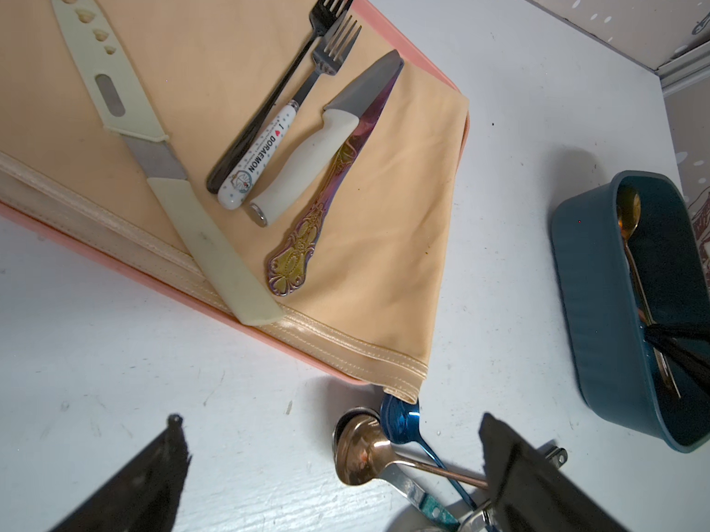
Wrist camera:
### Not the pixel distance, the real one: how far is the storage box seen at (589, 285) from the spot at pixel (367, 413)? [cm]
25.0

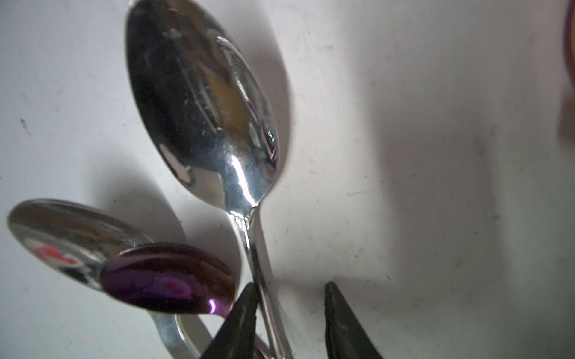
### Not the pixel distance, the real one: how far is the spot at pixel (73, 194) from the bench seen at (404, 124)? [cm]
13.7

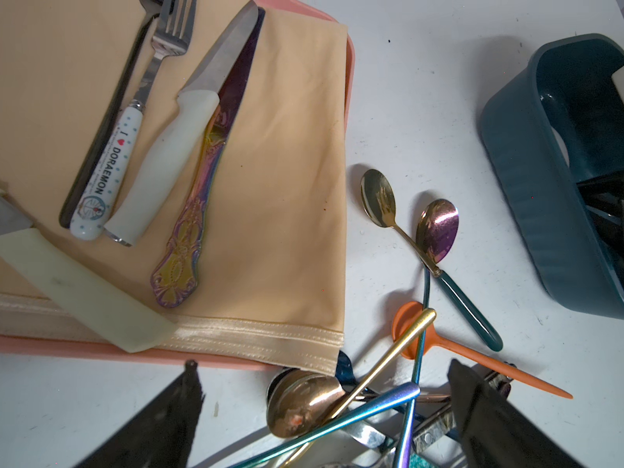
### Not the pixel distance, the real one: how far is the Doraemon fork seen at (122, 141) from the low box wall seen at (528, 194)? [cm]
32.1

